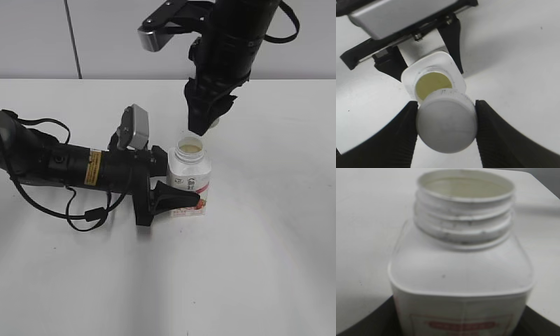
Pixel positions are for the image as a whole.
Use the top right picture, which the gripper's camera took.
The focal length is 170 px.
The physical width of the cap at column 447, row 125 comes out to 4 centimeters.
